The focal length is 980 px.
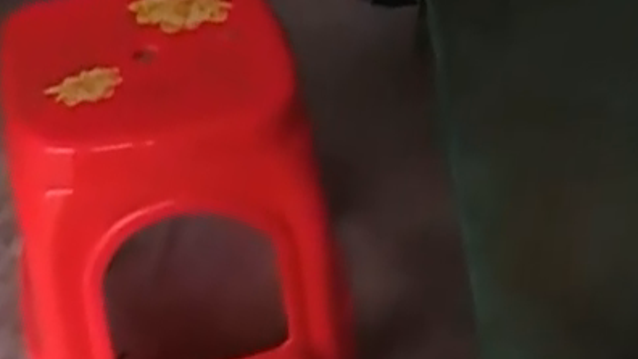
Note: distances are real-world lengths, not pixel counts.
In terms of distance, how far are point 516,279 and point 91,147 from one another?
1.615 feet

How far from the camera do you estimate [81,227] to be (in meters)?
0.94

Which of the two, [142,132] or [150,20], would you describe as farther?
[150,20]

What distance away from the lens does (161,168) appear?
2.997ft

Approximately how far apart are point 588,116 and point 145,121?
1.333 feet

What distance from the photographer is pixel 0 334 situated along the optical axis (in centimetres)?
135.9

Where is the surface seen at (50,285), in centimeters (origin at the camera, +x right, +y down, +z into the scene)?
(-28.1, 11.1, 101.9)

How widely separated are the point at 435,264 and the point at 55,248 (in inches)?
20.70

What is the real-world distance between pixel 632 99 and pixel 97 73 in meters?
0.51

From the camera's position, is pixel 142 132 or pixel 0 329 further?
pixel 0 329

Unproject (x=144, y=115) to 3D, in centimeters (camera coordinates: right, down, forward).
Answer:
(-16.8, -6.2, 94.2)

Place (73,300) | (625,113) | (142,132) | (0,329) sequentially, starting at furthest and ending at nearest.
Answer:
1. (0,329)
2. (73,300)
3. (142,132)
4. (625,113)

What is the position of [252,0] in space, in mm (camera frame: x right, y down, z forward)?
(-73, -195, 1077)

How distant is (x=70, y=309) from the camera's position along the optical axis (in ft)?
3.35

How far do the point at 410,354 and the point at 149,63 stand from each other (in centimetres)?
48.7

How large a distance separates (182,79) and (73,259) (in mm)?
213

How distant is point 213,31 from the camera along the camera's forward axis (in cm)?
104.6

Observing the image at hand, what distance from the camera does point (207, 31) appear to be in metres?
1.04

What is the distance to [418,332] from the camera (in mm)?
1226

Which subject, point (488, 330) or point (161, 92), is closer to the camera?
point (488, 330)

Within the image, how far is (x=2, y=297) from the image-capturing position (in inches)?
57.06

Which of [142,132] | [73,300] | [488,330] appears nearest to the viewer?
[488,330]

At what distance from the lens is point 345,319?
1.20m
